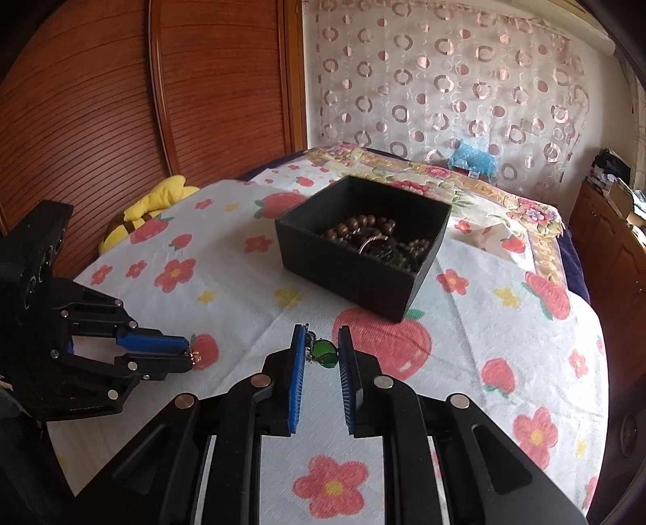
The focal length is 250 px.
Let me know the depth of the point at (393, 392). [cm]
Maybe 7.2 cm.
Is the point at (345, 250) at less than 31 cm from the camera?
yep
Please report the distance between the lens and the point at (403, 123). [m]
About 1.658 m.
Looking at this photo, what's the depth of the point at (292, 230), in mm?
I'd estimate 202 mm.
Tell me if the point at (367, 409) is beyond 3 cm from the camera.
yep
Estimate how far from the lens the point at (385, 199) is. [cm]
26.5 cm.
